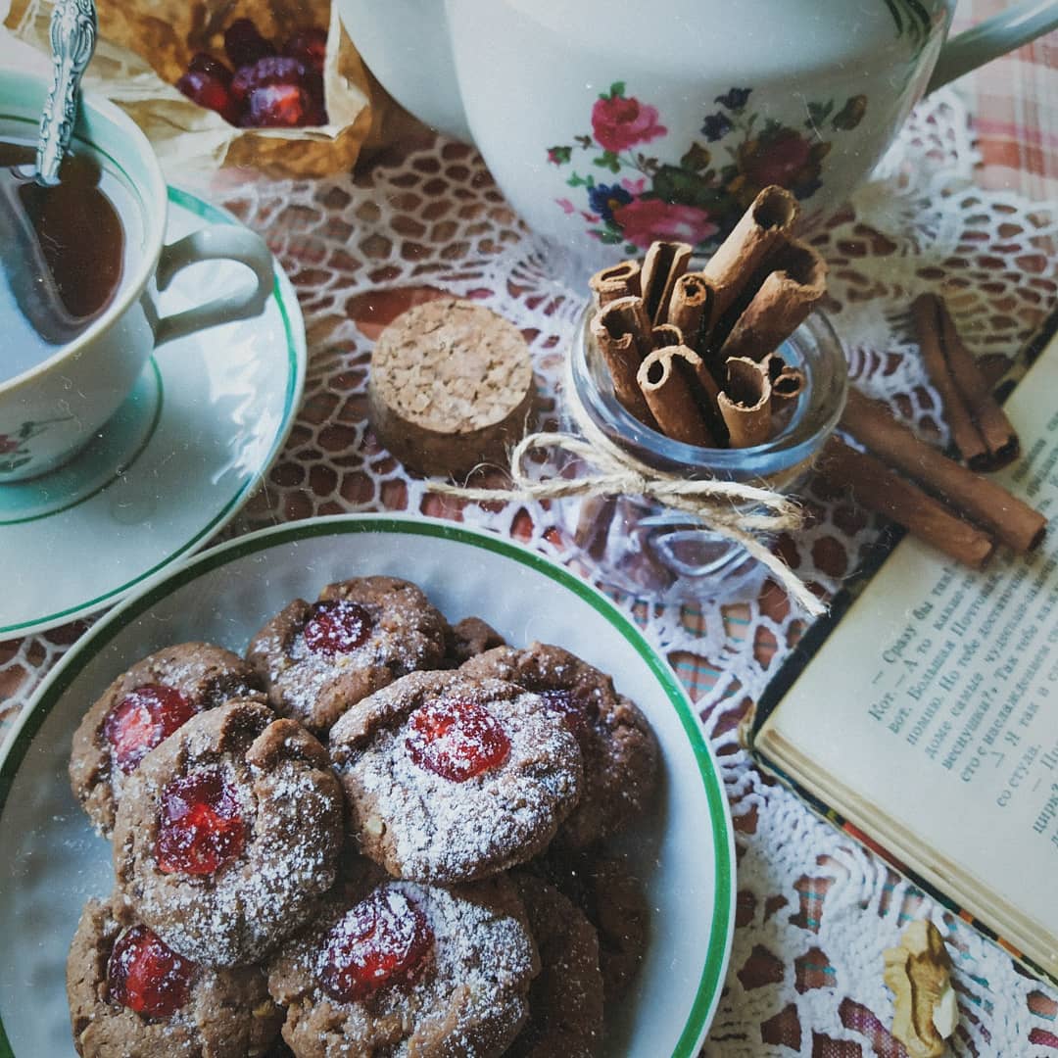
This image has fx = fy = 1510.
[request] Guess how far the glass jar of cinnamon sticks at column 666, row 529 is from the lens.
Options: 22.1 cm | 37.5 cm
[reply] 37.5 cm
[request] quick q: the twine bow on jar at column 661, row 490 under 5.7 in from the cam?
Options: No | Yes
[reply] No
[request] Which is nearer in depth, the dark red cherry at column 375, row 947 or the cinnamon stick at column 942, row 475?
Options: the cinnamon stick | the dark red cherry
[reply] the dark red cherry
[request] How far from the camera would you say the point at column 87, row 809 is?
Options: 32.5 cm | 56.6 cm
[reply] 32.5 cm
